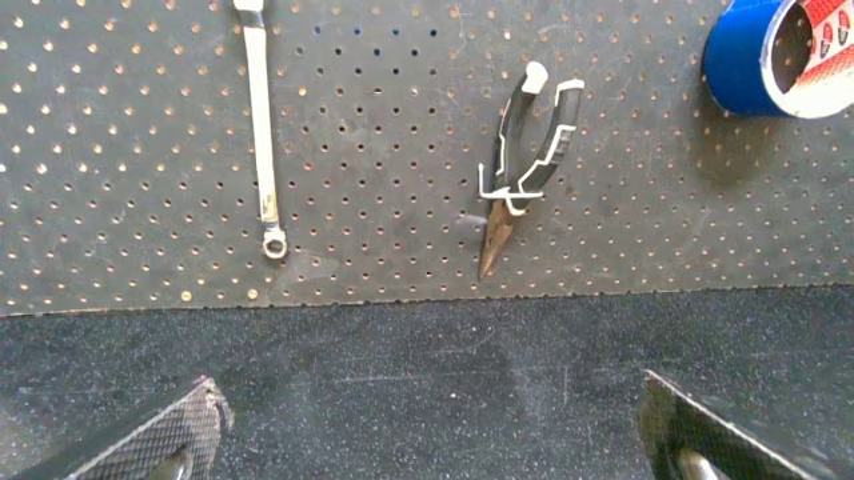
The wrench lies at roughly 29.8 centimeters from the camera.
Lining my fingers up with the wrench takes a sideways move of 12.2 centimeters to the left.
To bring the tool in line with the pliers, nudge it right.
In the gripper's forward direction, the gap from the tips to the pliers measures 21.8 centimeters.
